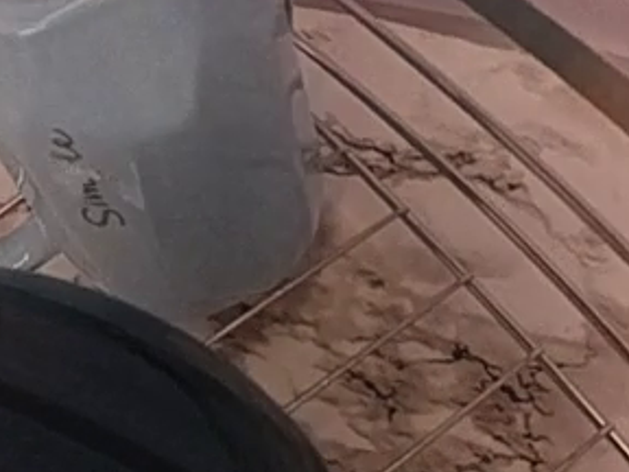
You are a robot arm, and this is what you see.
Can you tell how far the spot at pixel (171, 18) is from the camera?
137 millimeters
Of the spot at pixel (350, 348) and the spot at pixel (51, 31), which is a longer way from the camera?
The spot at pixel (350, 348)
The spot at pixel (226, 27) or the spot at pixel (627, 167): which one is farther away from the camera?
The spot at pixel (627, 167)
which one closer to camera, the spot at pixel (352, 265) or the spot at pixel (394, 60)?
The spot at pixel (352, 265)
